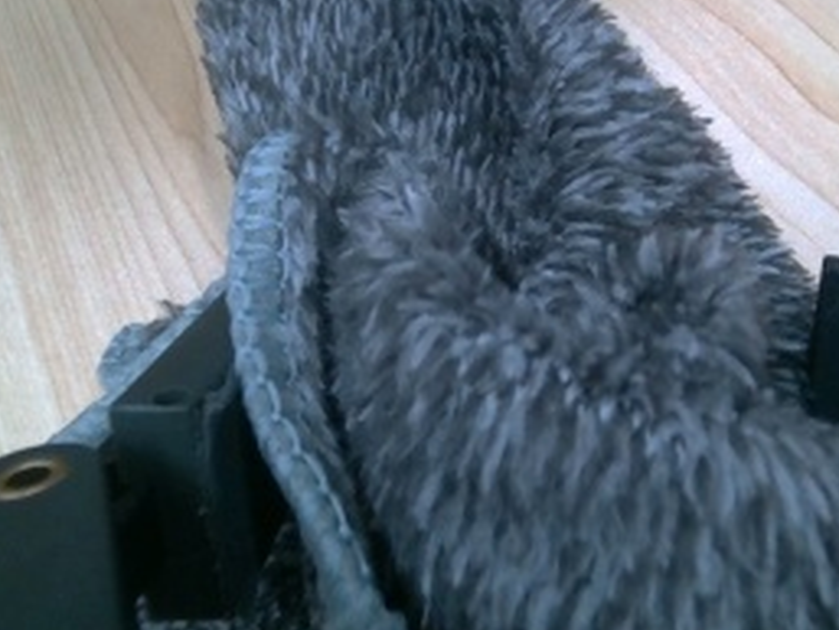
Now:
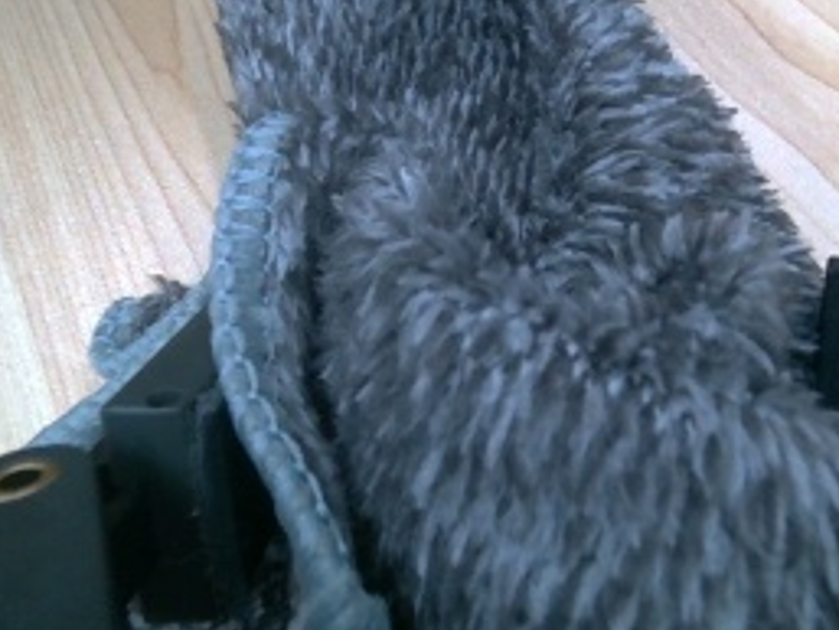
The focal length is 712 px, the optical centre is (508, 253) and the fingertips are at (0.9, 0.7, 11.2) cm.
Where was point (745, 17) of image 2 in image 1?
[778, 68]
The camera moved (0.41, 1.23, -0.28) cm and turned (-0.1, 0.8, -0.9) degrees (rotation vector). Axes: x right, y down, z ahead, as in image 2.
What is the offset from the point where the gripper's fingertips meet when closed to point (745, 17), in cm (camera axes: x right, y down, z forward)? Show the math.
Same point in image 1: (778, 68)
Lens distortion: small
Corrected for the turn = (778, 68) rotated by (0.1, -0.8, 0.9) degrees = (770, 72)
Parallax in y = 72 - 17 = 55 px
Pixels from centre = 72 - 253 = -181 px
Depth = (focal length * move down - pixels from centre * move ahead) / parallax = (712 * 1.23 - (-181) * (-0.28)) / 55 = (875.76 - 50.68) / 55 = 825.08 / 55 = 15.0 cm
Right of the camera = (x - centre x) * depth / focal length = (745 - 508) * 15.0 / 712 = 5.0 cm
Down from the camera = (y - centre y) * depth / focal length = (17 - 253) * 15.0 / 712 = -5.0 cm
From the fingertips = (right, down, depth) - fingertips = (5.0, -5.0, 15.0) - (0.9, 0.7, 11.2) = (4.1, -5.7, 3.8) cm
Between the fingers? no
